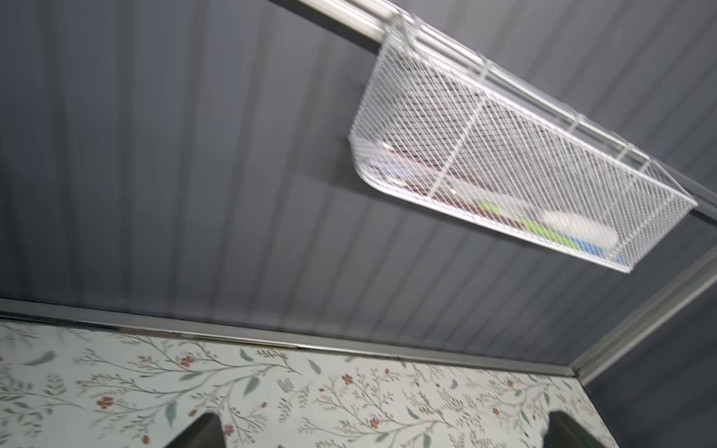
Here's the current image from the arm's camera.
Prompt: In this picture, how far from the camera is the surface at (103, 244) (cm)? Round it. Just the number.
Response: 45

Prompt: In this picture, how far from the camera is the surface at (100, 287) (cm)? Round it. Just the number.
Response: 49

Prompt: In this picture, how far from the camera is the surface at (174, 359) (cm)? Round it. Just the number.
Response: 47

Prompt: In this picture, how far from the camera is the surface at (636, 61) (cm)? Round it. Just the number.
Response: 38

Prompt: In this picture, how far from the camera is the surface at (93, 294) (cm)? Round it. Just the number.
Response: 49

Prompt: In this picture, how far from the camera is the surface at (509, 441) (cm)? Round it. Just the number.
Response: 56

